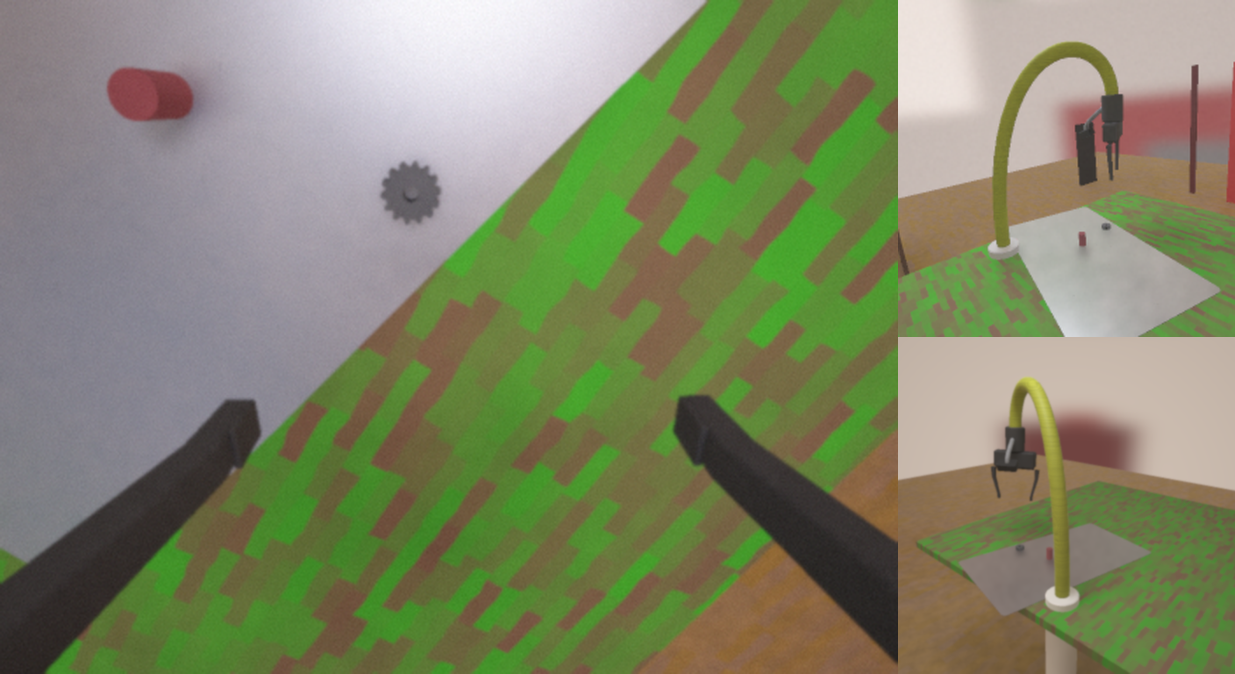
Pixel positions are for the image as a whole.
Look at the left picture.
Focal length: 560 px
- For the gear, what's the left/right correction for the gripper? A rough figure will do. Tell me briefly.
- About 1 in to the left, I think.
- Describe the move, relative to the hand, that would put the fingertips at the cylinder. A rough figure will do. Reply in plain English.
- 5 in to the left, 3 in up and 5 in forward in the gripper frame.
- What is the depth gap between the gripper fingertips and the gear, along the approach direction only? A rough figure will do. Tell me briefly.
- 6 in or so.
